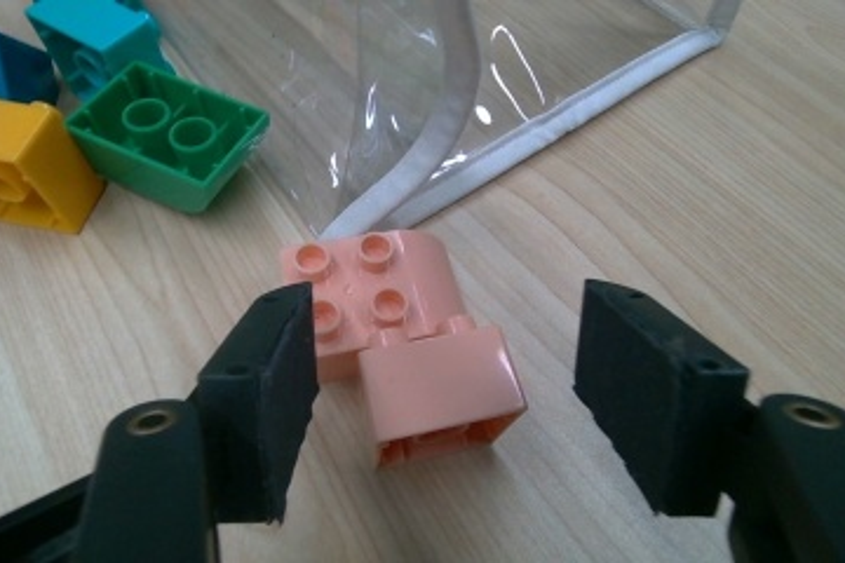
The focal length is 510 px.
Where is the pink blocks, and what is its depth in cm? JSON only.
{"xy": [402, 336], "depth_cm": 12.1}
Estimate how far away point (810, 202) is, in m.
0.18
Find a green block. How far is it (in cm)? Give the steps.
Position in the image: (172, 134)
Opposite edges: (86, 104), (240, 168)
Size in pixels = √((240 − 86)² + (168 − 104)²) = 167 px
Actual size ≈ 4.8 cm
Distance from the camera = focal length × actual size ÷ size in pixels = 510 × 4.8 ÷ 167 = 14.7 cm
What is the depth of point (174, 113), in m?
0.15
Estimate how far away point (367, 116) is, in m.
0.18
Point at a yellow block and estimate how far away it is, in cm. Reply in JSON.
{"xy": [8, 160], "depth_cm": 12.4}
